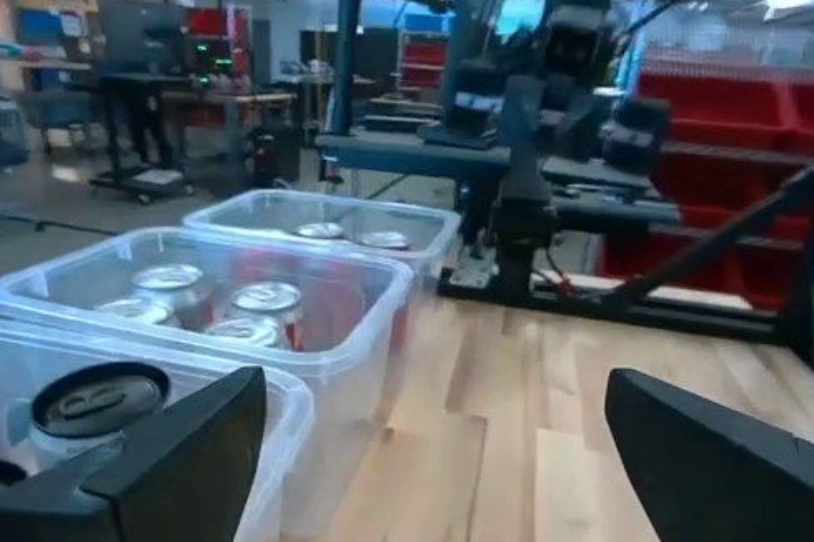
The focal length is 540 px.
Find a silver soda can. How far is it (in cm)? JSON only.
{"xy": [255, 330], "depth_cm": 36.8}
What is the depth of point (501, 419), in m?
0.503
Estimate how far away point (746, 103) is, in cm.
221.5
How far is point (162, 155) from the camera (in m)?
5.015
